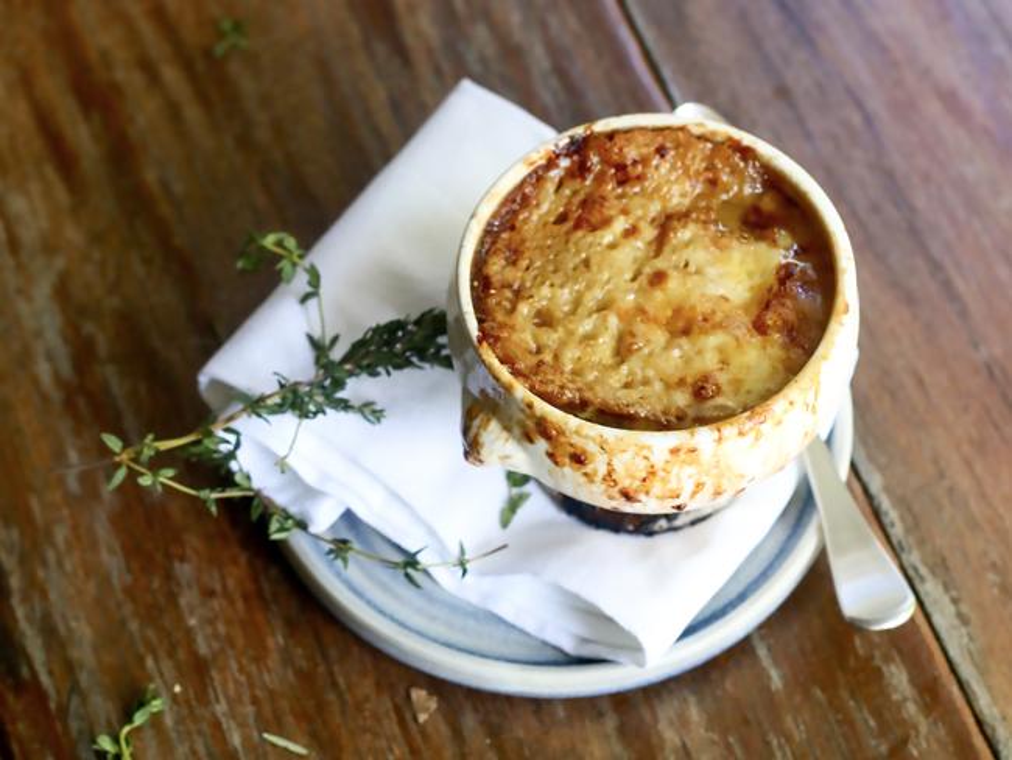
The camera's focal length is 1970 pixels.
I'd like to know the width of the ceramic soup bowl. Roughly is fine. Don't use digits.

Five inches.

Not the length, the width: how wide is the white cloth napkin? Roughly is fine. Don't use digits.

Six inches.

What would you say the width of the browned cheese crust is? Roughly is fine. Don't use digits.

Four inches.

